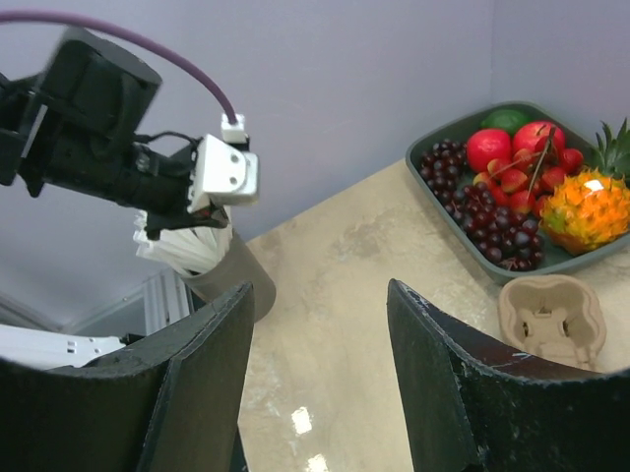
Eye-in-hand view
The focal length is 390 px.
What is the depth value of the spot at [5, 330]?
409mm
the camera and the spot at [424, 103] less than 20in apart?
No
